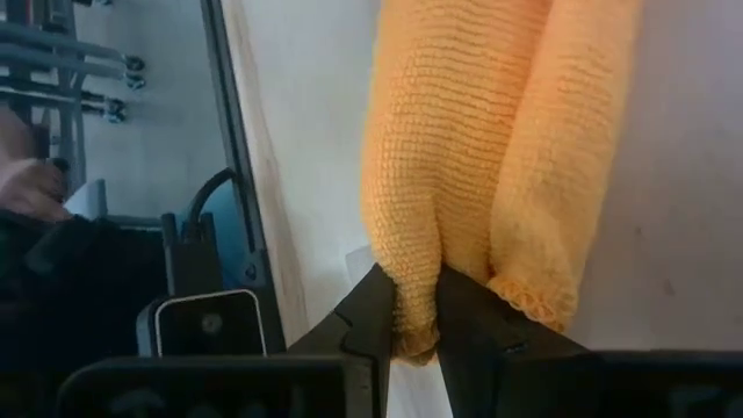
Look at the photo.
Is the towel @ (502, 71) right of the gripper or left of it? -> The towel @ (502, 71)? right.
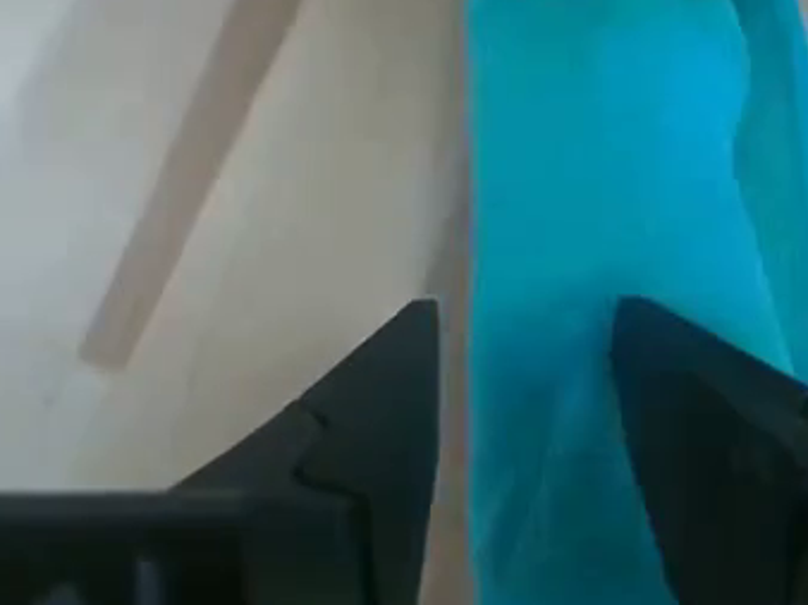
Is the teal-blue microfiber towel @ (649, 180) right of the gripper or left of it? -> The teal-blue microfiber towel @ (649, 180)? right.
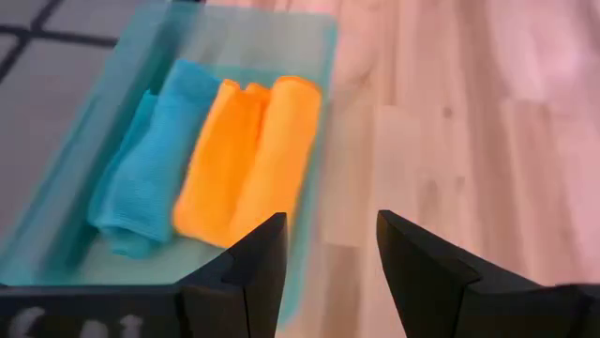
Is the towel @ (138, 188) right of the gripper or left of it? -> The towel @ (138, 188)? left.
